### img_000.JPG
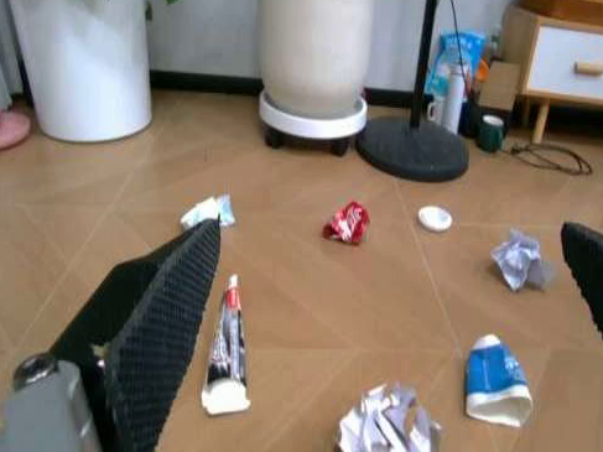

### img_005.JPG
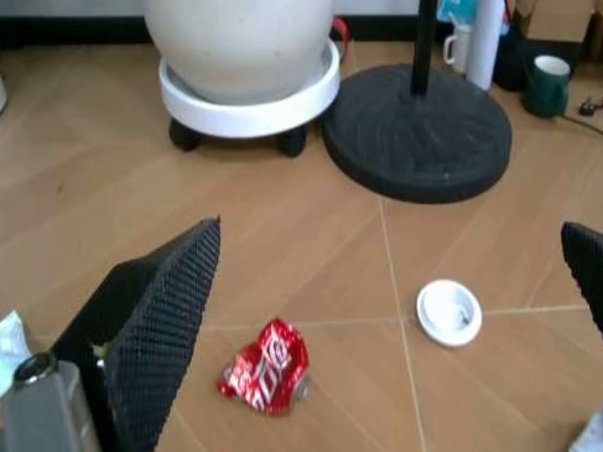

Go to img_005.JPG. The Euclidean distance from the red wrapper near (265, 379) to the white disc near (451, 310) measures 27.5 cm.
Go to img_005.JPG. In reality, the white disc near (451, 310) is 9.4 cm wide.
